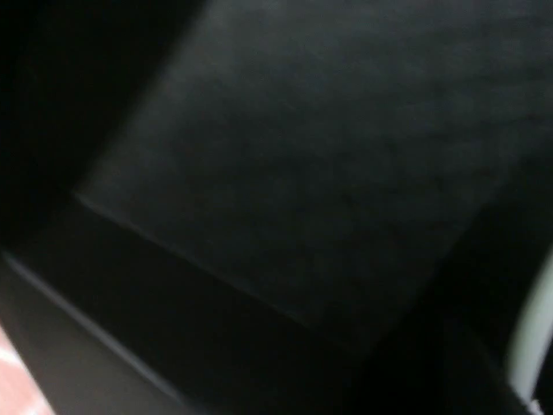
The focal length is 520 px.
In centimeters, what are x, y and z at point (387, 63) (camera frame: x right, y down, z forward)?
(2.0, -2.6, 9.3)

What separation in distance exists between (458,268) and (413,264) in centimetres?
1.0

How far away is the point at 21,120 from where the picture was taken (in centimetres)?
9.1

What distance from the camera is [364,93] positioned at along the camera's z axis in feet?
0.309

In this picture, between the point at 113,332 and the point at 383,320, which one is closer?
the point at 113,332

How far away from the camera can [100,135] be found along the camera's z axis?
9.0 centimetres

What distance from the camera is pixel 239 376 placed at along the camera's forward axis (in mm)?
88

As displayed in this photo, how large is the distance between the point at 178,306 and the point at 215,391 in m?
0.015

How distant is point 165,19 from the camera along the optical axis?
8.7cm

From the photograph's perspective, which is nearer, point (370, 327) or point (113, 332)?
point (113, 332)

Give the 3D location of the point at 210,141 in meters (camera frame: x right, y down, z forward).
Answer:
(-0.012, -0.012, 0.094)

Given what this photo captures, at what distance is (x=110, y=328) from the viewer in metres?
0.081

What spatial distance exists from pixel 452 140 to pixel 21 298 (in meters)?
0.080

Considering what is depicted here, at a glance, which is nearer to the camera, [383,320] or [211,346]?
[211,346]

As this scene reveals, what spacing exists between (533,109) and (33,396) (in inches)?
4.54

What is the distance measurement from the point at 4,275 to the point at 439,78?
3.16 inches

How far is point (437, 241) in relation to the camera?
105 mm

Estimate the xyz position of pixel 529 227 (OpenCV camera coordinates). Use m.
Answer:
(0.053, 0.004, 0.106)

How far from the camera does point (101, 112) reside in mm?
89

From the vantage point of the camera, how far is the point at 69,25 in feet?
0.286
